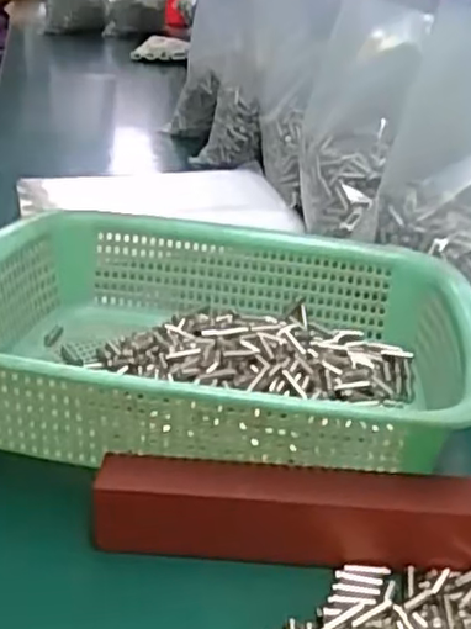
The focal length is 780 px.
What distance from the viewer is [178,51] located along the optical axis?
1.47 meters

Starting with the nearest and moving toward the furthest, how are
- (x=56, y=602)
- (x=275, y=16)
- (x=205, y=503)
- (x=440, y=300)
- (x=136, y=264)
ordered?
(x=205, y=503) → (x=56, y=602) → (x=440, y=300) → (x=136, y=264) → (x=275, y=16)

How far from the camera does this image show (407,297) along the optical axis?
1.747ft

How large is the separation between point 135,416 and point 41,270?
7.18 inches

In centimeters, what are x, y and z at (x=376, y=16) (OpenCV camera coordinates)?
(13.0, -27.4, 69.9)

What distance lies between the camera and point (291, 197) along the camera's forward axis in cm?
79.2

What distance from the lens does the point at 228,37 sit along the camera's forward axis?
90.5 cm

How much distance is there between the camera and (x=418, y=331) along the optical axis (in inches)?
20.53

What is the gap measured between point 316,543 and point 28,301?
0.836 feet

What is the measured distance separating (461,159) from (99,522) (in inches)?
14.02

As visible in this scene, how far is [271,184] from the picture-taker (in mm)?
817

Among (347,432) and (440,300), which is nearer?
(347,432)

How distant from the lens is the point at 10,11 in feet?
7.93

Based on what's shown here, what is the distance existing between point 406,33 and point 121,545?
0.53m

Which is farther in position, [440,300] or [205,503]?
[440,300]

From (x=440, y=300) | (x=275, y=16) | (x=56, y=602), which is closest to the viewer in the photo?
(x=56, y=602)

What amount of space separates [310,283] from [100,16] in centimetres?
141.8

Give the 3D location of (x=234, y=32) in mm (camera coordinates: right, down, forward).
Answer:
(-1, -330, 898)

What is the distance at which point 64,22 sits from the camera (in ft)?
5.68

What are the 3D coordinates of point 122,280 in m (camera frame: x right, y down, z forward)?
(-0.081, -0.025, 0.567)

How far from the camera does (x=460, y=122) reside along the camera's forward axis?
57.4cm

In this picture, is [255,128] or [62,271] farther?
[255,128]

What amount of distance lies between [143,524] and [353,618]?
0.335 feet
